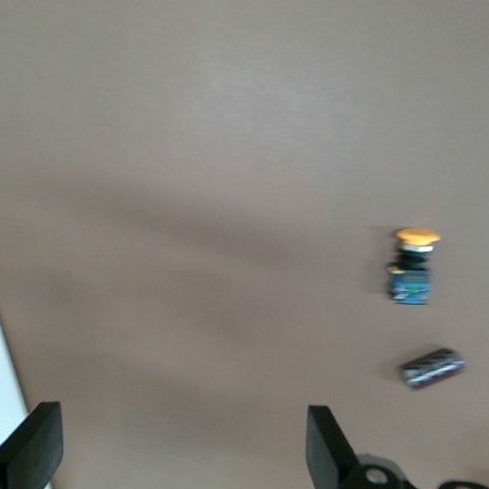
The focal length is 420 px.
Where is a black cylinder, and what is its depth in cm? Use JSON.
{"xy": [434, 368], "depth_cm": 48.5}
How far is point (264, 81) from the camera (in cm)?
43.7
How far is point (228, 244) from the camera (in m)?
0.483
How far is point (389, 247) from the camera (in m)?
0.474
